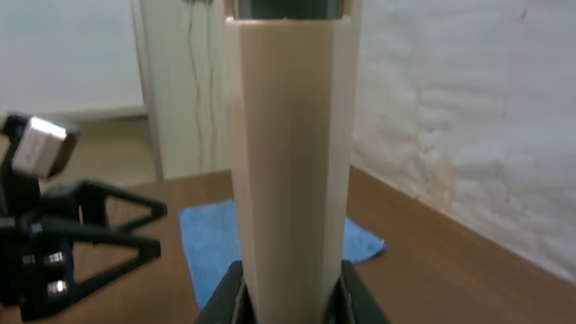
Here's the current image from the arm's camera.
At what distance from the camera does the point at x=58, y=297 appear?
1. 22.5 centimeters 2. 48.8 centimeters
1
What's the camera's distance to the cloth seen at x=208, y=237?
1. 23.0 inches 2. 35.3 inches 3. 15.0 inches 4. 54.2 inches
1
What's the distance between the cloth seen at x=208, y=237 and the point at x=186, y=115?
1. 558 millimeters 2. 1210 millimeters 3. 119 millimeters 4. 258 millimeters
2
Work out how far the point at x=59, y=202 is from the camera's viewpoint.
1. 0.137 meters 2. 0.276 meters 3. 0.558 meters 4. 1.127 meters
2
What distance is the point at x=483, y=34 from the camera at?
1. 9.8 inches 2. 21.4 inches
2
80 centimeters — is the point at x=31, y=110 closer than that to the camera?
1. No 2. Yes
1
